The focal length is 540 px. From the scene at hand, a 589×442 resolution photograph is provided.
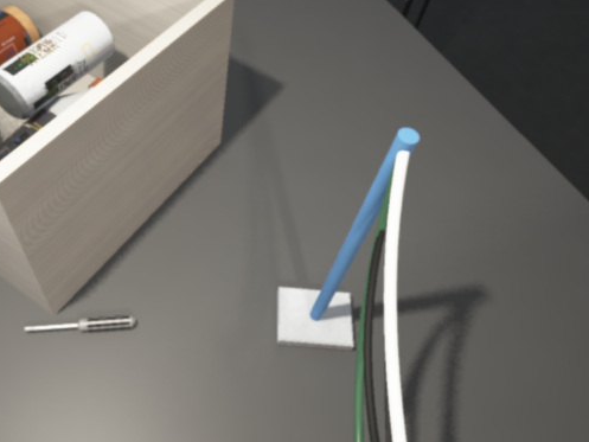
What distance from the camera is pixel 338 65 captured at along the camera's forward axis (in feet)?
2.708

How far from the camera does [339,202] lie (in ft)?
2.238

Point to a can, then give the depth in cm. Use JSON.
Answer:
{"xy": [51, 65], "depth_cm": 51.3}

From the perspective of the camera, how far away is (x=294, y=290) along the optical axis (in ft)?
1.921

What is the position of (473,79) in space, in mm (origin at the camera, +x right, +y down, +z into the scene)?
(638, -507, 2035)

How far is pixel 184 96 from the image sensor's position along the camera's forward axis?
1.779 ft

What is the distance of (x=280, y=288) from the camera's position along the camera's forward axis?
0.585m

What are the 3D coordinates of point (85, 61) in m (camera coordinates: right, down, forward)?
(-0.216, -0.166, 0.544)

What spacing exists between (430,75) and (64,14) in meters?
0.530

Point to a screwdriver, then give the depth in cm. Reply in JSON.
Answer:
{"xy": [93, 324], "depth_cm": 52.6}

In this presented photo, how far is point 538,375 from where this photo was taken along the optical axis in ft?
1.971

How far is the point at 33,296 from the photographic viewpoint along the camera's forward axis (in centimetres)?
52.6

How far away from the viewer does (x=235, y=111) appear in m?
0.737
